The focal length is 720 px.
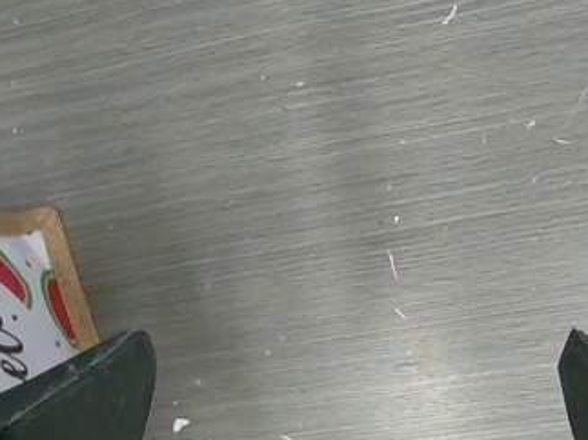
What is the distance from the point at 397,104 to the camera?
0.385m

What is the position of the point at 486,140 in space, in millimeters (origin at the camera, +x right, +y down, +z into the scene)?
(102, -42, 373)

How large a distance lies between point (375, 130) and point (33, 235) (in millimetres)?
204

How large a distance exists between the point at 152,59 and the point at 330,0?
4.18 inches

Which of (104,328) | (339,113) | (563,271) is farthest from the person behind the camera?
(104,328)

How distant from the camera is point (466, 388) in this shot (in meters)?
0.373

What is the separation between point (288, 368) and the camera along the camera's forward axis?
1.301ft

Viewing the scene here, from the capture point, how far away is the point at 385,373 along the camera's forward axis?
1.258 feet

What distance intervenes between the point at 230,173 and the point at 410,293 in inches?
4.74

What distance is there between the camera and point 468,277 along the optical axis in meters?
0.374

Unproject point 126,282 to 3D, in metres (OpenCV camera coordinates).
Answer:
(-0.095, 0.037, 0.420)

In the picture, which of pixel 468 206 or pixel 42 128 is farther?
pixel 42 128

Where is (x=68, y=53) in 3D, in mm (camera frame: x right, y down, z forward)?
(-128, -95, 431)

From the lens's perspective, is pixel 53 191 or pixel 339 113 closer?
pixel 339 113

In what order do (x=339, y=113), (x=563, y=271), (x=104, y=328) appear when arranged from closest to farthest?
(x=563, y=271) → (x=339, y=113) → (x=104, y=328)

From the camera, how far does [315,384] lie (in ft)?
1.289

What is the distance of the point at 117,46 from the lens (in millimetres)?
424

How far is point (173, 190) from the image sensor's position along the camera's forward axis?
414mm

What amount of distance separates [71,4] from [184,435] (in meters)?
0.256

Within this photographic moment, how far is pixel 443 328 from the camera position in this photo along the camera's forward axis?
1.235 ft

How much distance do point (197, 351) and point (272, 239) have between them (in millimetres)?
78

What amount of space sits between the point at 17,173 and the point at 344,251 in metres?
0.200
